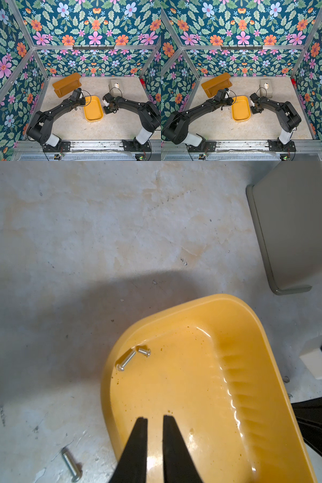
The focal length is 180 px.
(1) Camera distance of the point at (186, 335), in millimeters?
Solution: 215 mm
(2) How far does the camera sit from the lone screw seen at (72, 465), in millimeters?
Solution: 150 mm
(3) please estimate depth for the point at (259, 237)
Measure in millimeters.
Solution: 310 mm
